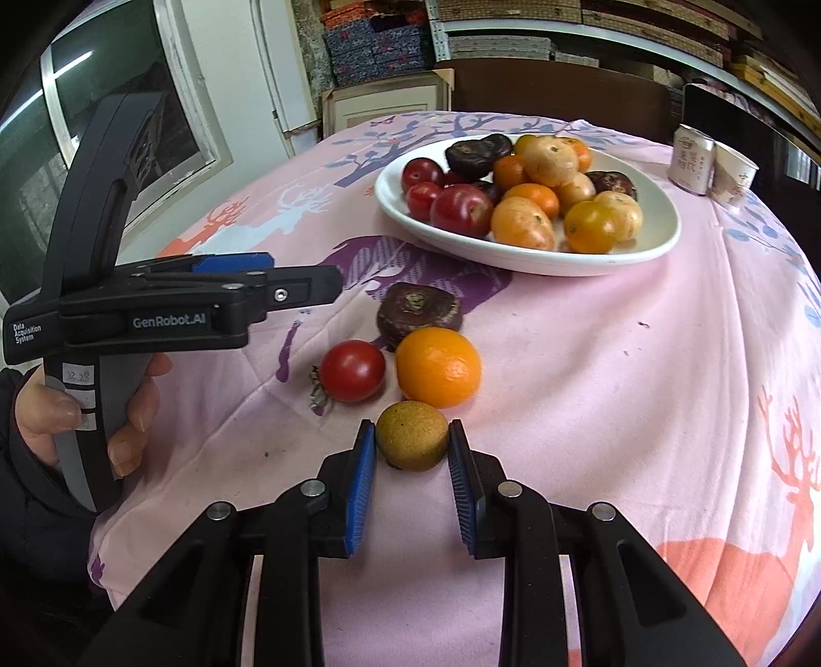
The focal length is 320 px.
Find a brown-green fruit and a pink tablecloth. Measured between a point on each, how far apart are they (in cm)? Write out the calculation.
Brown-green fruit: pixel (412, 443), depth ≈ 10.9 cm
Pink tablecloth: pixel (642, 411), depth ≈ 11.9 cm
Offset across the image ≈ 10.9 cm
Depth offset = 11.9 - 10.9 = 1.0 cm
Straight-line distance = sqrt(offset across the image^2 + depth offset^2) = sqrt(10.9^2 + 1.0^2) = 10.9 cm
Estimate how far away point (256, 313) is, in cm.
10.7
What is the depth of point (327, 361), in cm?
14.0
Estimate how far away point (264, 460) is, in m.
0.136
